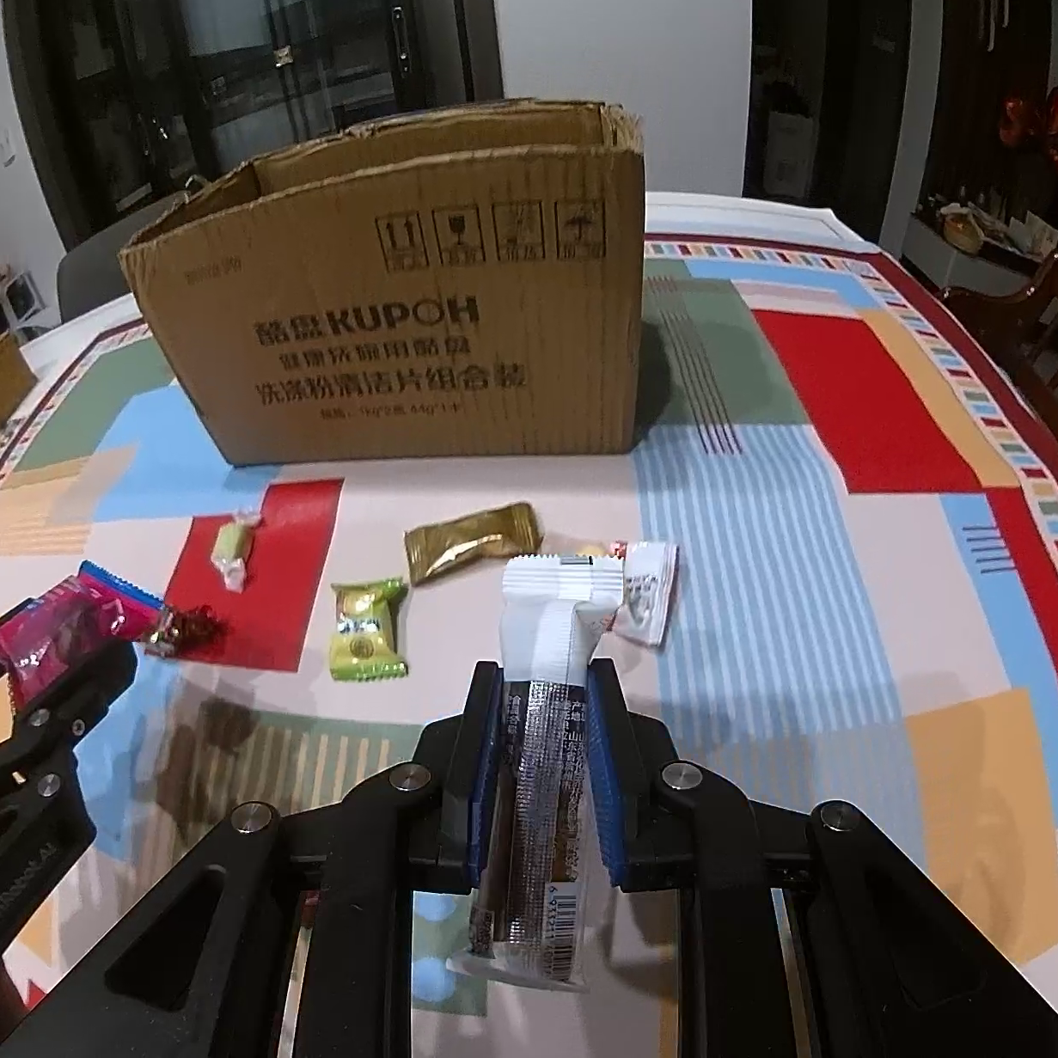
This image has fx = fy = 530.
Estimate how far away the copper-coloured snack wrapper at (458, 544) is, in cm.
23.1
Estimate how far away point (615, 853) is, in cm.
6.4
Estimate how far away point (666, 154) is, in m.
1.04
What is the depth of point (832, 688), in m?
0.18
